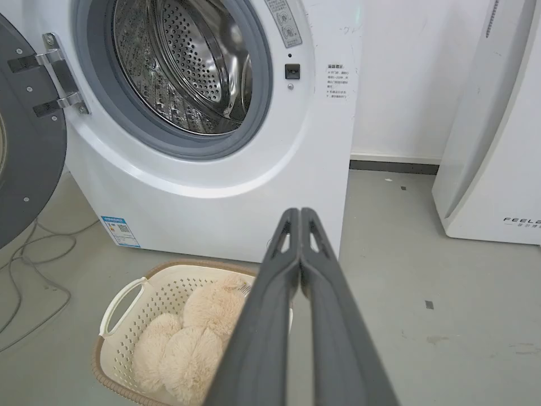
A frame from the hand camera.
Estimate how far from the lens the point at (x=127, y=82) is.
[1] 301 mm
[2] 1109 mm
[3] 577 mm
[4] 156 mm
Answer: [3]
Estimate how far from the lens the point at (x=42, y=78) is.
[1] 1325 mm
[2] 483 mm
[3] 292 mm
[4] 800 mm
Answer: [2]
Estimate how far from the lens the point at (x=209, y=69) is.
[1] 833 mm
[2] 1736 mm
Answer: [1]
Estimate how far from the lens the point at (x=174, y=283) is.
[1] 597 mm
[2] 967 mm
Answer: [1]
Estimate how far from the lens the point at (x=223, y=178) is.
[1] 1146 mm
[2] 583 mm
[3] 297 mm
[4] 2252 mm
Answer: [2]
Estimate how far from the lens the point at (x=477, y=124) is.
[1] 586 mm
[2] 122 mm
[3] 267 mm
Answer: [1]
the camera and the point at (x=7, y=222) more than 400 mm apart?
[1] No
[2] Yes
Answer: [2]
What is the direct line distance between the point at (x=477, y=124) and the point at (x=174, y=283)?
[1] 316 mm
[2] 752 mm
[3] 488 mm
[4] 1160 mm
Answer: [2]
